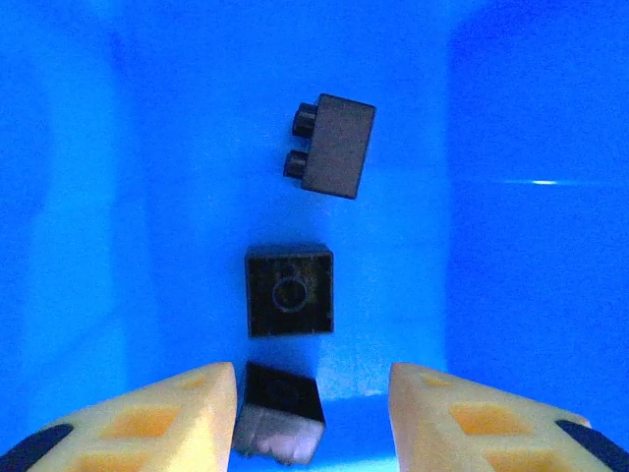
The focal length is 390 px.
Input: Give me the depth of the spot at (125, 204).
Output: 140 mm
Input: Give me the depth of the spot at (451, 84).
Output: 158 mm
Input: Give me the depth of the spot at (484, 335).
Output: 149 mm
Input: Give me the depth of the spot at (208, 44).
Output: 148 mm
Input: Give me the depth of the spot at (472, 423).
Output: 71 mm
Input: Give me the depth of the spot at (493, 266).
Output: 142 mm
